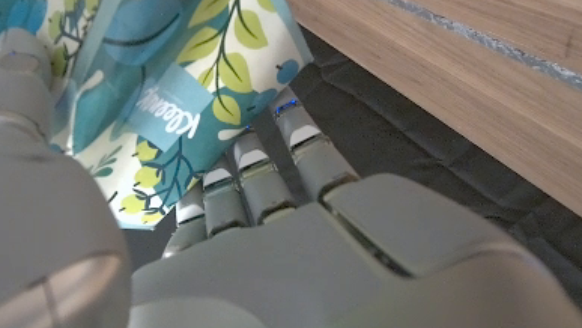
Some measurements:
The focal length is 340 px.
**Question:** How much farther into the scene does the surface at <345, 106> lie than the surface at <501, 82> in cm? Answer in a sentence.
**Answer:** With the surface at <501, 82> set to zero depth, the surface at <345, 106> sits at 30.5 cm.

